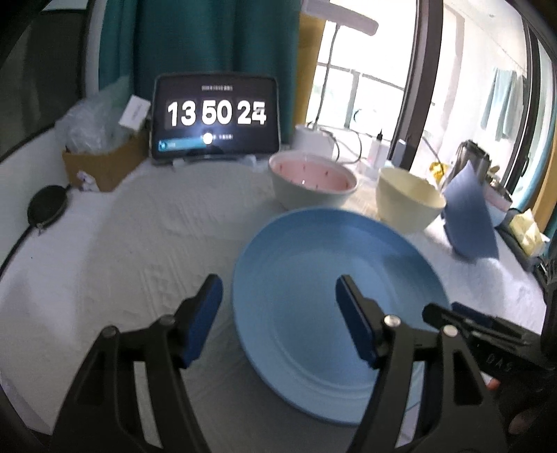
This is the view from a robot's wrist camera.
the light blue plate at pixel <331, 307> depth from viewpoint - 16.5 centimetres
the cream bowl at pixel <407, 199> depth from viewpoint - 22.9 centimetres
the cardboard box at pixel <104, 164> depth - 22.4 centimetres
